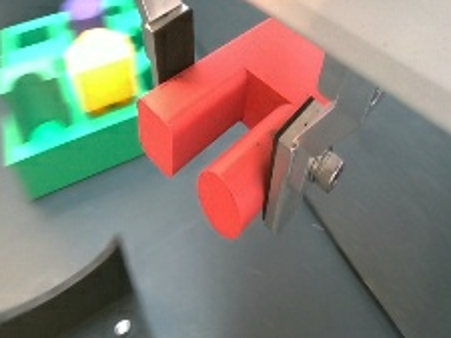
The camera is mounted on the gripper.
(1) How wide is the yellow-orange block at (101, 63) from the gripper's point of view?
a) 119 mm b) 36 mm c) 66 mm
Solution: c) 66 mm
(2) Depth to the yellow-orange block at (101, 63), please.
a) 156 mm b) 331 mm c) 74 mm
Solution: b) 331 mm
